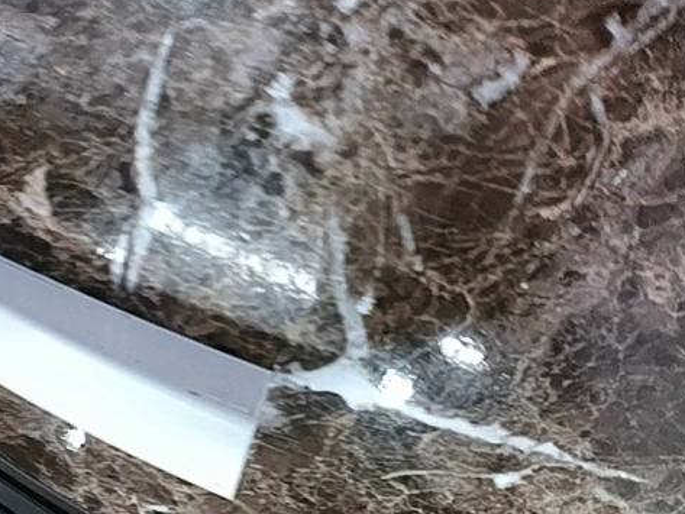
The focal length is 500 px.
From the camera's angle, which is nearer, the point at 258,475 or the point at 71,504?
the point at 258,475

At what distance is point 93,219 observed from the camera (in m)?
0.124

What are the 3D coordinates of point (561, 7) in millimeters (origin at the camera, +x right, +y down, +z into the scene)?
(49, -55, 93)

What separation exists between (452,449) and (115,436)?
92 mm

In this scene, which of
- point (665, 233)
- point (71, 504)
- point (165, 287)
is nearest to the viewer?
point (665, 233)

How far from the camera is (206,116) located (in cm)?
11.1

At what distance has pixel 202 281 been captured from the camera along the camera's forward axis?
0.410ft

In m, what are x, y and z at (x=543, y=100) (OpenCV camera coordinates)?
(0.045, -0.035, 0.100)

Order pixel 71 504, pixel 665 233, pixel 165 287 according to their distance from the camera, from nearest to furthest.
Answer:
pixel 665 233 → pixel 165 287 → pixel 71 504

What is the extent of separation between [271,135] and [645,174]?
8.8cm

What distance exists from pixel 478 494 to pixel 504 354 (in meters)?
0.049

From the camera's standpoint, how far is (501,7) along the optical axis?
0.096m

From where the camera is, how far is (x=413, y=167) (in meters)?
0.109

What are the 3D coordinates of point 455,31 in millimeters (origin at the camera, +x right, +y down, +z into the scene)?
(25, -49, 99)

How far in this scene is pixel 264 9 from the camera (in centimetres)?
10.2

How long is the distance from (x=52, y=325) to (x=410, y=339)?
3.61 inches

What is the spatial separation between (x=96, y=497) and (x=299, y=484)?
0.289 ft

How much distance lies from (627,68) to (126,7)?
119 mm

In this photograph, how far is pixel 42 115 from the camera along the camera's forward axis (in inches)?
4.58

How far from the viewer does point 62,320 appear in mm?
114

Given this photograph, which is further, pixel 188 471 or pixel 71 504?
pixel 71 504

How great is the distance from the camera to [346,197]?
0.113m
